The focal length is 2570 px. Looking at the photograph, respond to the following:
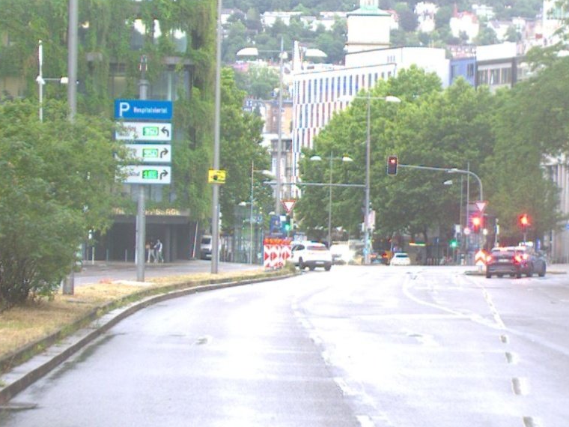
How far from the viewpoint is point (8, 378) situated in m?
25.7

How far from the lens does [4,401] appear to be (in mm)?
22671

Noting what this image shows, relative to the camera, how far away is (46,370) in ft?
91.5

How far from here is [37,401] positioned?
2535 cm

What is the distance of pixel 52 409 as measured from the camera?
24.5 meters

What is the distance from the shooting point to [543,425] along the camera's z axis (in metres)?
22.2

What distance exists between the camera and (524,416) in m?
23.1
